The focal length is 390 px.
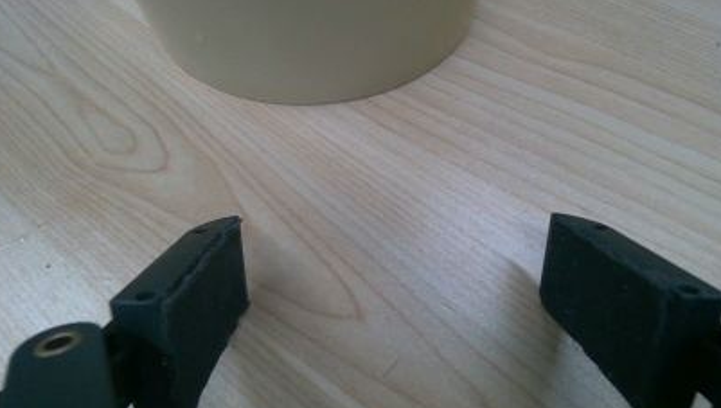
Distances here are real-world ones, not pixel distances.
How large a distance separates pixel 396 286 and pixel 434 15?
0.08m

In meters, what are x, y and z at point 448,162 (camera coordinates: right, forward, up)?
(0.028, 0.122, 0.013)

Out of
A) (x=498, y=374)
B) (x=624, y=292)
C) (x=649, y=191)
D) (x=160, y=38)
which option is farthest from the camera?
(x=160, y=38)

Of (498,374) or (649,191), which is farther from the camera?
(649,191)

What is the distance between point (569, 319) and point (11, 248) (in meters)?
0.14

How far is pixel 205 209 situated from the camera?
0.11 meters

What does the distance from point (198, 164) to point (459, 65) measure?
0.10m

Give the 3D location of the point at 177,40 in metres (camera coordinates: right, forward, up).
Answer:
(-0.059, 0.126, 0.053)

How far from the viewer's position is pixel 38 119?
132mm

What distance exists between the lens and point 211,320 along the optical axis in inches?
2.56

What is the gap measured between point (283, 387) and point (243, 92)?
9.4cm

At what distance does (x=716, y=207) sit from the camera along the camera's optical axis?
0.11m

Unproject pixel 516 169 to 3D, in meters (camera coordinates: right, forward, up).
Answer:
(0.048, 0.121, 0.011)

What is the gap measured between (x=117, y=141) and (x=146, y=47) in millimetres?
46

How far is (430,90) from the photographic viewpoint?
0.14m

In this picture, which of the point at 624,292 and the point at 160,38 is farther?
the point at 160,38

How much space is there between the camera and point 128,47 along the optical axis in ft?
0.49

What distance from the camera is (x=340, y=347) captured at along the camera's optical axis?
0.311 feet

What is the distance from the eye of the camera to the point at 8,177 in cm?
12.0

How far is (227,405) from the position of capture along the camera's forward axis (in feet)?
0.29

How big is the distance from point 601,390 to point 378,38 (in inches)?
4.29

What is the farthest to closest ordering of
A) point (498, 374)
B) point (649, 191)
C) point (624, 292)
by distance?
point (649, 191) → point (498, 374) → point (624, 292)
